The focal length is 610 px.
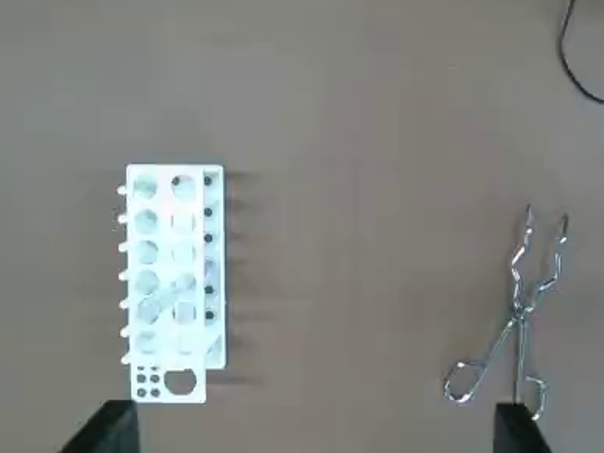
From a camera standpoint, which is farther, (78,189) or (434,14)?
(78,189)

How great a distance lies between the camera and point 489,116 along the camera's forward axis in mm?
620

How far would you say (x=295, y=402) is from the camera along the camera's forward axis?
67.3cm

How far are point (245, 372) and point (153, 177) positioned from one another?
24.4 centimetres

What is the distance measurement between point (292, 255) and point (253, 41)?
0.23 metres

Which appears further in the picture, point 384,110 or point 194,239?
point 384,110

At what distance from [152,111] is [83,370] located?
0.964ft

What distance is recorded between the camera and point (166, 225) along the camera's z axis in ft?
1.85

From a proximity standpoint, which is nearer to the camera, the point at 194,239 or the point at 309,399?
the point at 194,239

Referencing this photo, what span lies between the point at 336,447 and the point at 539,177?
0.37 metres

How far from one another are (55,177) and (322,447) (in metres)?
0.41

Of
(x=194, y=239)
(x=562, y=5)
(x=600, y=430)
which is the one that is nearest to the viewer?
(x=194, y=239)

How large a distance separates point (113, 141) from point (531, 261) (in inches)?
18.24

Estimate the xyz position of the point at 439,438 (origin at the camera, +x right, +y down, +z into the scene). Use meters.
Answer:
(0.153, 0.235, 0.666)

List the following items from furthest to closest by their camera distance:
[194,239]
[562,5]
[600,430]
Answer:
[600,430], [562,5], [194,239]

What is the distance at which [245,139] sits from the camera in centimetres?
64.4

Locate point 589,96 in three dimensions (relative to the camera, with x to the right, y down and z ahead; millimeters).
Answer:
(301, -137, 609)

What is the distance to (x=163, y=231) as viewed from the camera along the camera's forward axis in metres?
0.56

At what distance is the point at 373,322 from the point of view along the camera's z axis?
2.151 feet

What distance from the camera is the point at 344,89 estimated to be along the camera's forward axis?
629mm

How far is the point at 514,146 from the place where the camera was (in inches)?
24.47

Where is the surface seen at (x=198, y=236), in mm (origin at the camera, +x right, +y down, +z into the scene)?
(-93, 9, 564)

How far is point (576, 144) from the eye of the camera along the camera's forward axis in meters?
0.62
